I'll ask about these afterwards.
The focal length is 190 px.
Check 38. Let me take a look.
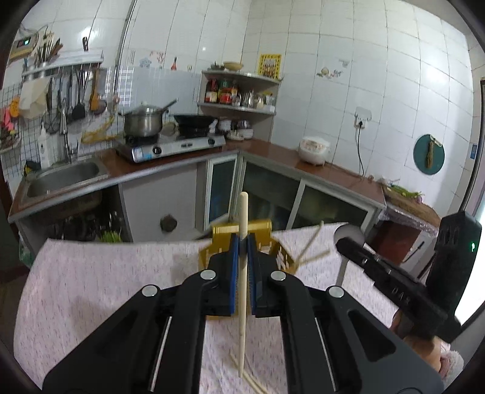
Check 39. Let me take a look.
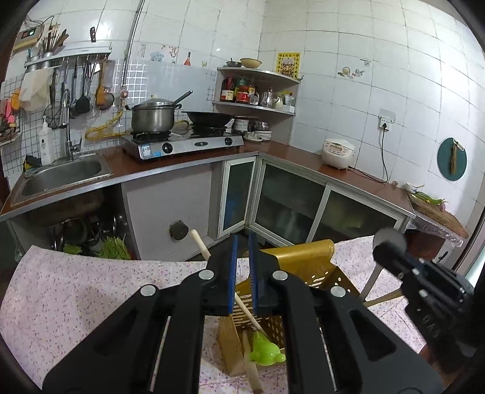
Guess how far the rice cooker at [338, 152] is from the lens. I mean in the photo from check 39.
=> Somewhere near 1107 mm.
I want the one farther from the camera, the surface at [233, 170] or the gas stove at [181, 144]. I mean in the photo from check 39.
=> The surface at [233, 170] lies farther out.
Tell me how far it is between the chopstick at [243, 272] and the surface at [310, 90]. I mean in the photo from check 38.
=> Just about 1749 mm.
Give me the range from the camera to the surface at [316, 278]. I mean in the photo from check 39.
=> Roughly 206 mm.
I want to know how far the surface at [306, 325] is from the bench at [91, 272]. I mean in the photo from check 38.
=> I'd say 450 mm.
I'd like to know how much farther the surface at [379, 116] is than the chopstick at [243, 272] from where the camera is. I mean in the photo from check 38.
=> The surface at [379, 116] is farther by 1022 mm.
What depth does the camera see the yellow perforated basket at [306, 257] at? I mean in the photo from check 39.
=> Somewhere near 178 mm.
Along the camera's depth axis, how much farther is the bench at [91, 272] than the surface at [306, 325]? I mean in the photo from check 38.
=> Looks like 238 mm.
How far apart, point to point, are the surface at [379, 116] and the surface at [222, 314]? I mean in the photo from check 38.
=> Just about 1710 mm.
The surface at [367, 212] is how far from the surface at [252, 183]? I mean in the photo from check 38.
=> approx 873 mm
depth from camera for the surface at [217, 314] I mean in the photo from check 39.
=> Approximately 66 mm.
